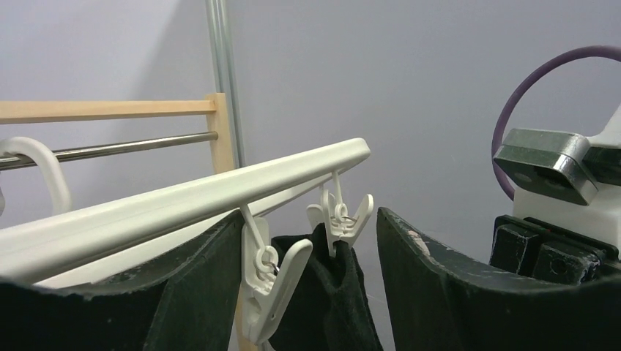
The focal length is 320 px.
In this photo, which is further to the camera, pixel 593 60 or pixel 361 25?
pixel 361 25

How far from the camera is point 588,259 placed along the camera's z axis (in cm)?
15.5

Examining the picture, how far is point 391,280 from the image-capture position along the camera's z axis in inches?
4.69

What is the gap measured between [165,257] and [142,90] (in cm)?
51.4

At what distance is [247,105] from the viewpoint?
0.625 meters

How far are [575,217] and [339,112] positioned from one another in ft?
1.286

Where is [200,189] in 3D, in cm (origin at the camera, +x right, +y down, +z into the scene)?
(-4.2, 0.5, 11.5)

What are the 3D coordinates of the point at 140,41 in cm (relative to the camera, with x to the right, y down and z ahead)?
(-28.4, -22.0, 51.1)

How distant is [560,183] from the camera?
0.166 meters

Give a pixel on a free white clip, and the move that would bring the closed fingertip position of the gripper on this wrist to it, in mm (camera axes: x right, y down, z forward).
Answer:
(267, 281), offset (-19, 28, -8)

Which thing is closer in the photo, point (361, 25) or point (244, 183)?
point (244, 183)

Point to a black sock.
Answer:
(329, 299)

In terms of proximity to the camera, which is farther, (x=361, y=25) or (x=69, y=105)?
(x=361, y=25)

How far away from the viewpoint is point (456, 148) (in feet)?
1.483

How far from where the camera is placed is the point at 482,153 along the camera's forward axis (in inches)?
17.19

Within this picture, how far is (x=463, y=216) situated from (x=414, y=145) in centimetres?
12.5

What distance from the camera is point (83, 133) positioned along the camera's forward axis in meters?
0.452

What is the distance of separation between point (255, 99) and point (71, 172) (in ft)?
1.047

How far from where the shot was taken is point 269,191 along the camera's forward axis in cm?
13.4
